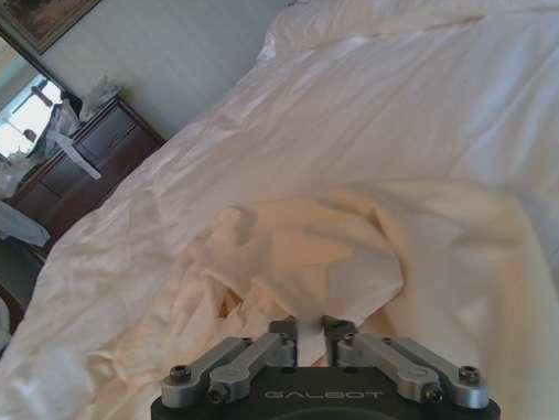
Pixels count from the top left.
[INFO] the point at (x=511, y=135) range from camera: 34 centimeters
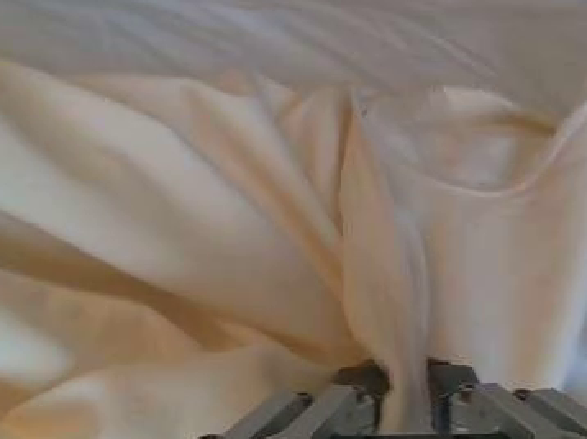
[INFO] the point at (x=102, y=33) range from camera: 44 centimeters
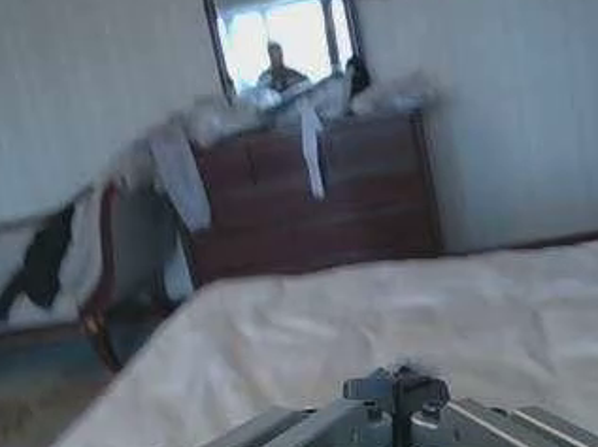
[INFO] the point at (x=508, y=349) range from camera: 115 centimeters
